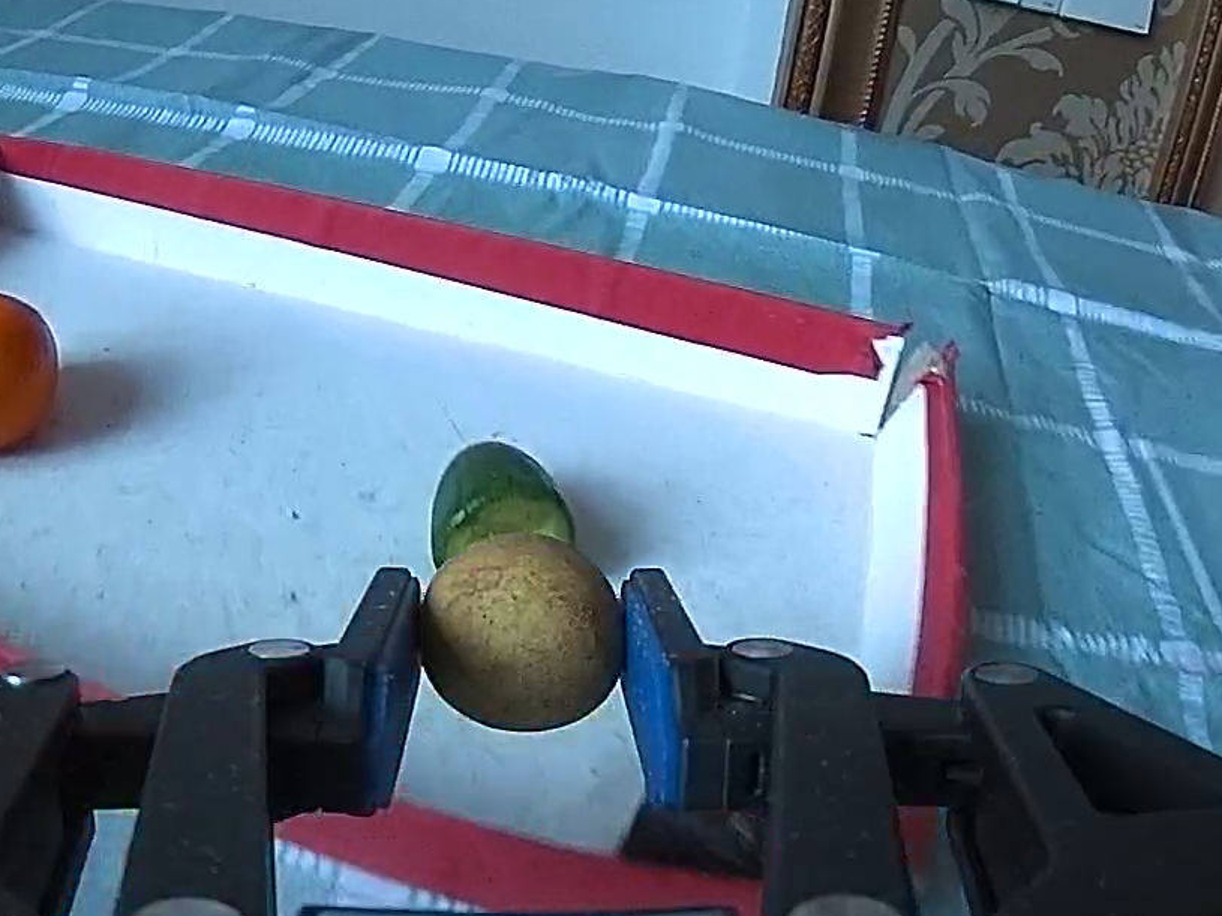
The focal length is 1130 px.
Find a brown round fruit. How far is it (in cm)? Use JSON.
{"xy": [516, 618], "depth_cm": 12.1}
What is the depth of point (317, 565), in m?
0.254
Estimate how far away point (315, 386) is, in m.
0.312
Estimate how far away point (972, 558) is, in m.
0.283
